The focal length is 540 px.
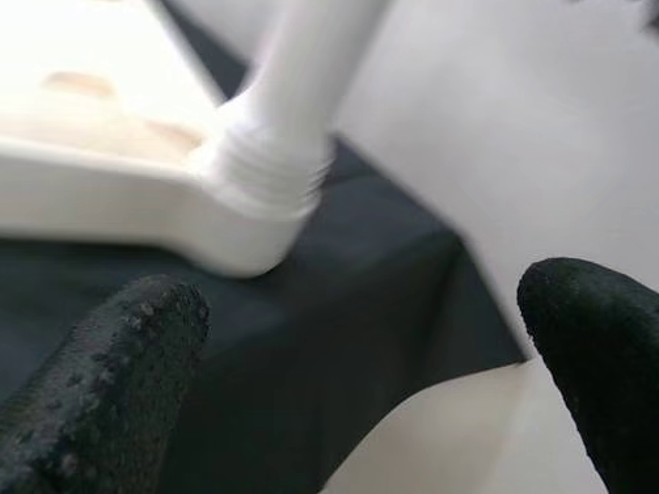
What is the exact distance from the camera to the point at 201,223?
0.253 meters

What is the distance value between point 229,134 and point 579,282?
186 mm

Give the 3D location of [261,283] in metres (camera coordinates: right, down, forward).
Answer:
(-0.035, 0.019, 0.277)

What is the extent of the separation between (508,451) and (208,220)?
332mm

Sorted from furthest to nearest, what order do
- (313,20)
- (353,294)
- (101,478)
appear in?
1. (353,294)
2. (313,20)
3. (101,478)

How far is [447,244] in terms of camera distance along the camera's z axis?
409 mm

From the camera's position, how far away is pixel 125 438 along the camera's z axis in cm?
6.6

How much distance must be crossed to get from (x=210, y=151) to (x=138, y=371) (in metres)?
0.189

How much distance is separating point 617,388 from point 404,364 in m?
0.325

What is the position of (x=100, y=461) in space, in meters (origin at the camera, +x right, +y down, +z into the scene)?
(-0.026, 0.025, 0.062)

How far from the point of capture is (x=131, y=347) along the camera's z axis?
0.231ft

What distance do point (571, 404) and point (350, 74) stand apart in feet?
0.590

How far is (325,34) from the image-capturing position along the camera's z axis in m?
0.217

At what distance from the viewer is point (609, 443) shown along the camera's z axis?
0.076 m

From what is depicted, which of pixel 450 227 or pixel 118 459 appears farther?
pixel 450 227

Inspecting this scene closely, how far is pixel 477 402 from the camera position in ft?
1.479

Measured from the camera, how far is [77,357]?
0.067 meters

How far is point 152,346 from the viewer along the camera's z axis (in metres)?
0.075

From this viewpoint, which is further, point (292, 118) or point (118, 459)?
point (292, 118)

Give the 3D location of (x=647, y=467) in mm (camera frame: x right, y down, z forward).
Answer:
(41, 28, 69)

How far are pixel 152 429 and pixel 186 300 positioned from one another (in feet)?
0.078

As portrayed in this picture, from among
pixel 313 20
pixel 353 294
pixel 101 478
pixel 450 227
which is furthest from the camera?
pixel 450 227

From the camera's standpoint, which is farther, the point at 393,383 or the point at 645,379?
the point at 393,383
